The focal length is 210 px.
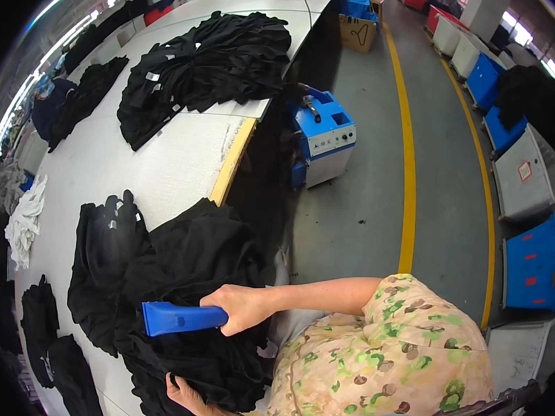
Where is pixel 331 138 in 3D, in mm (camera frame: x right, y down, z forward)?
(253, -337, 956)

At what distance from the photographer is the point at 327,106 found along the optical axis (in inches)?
38.94

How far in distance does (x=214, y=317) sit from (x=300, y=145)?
95.3 centimetres

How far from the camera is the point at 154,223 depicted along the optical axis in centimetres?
56.8

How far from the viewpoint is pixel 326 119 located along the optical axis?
950mm

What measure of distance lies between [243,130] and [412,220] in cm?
132.3

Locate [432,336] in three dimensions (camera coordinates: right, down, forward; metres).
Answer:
(0.143, 0.121, 0.132)

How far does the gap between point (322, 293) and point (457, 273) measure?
1.47 metres

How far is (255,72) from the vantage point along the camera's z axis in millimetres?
614

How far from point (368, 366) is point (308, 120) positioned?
994 mm

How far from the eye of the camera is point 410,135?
1.59m

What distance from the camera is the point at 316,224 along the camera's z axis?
4.382ft

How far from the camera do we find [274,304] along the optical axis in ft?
0.97

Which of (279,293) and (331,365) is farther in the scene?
(279,293)

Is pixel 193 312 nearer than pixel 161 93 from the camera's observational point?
Yes

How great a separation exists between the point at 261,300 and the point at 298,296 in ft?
0.19

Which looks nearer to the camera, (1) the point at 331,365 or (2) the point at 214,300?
(1) the point at 331,365

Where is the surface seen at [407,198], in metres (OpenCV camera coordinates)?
(0.960, -0.081, 1.364)

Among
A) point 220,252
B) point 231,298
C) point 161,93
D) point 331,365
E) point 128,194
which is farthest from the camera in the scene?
point 161,93

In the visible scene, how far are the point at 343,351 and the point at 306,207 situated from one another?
3.898 feet

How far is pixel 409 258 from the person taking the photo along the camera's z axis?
1.20m

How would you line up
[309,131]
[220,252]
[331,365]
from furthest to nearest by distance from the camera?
[309,131], [220,252], [331,365]

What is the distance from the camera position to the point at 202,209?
0.51 metres
